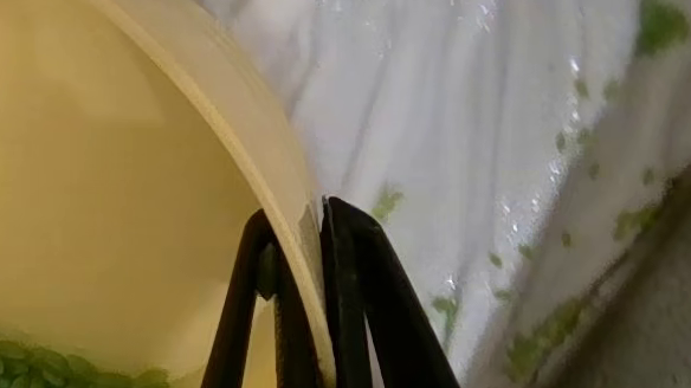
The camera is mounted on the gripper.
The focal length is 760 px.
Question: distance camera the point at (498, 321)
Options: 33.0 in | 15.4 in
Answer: 15.4 in

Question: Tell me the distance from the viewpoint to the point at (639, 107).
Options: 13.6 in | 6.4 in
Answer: 13.6 in

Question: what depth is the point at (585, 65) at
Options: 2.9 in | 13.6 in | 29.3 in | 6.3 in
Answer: 13.6 in

